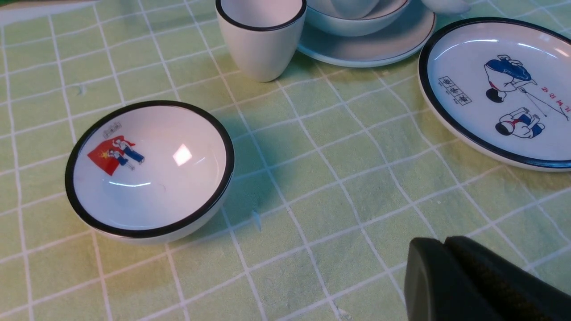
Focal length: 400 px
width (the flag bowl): 4.4 in
